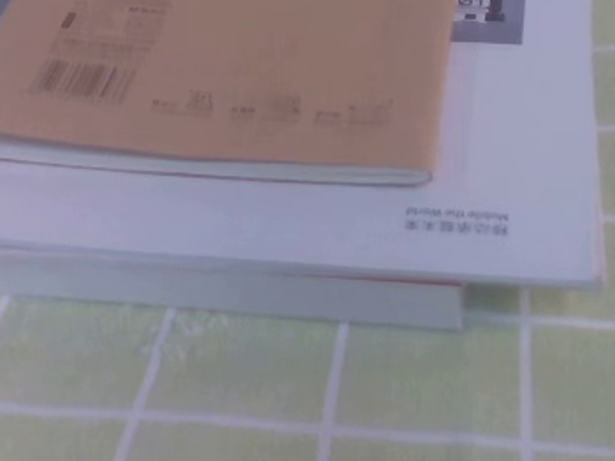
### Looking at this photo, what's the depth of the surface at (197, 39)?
approximately 316 mm

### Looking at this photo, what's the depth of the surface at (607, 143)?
approximately 313 mm

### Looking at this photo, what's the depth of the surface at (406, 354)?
approximately 265 mm

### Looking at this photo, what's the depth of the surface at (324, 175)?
approximately 277 mm

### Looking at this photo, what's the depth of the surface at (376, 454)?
approximately 246 mm

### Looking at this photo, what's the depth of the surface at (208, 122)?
approximately 290 mm

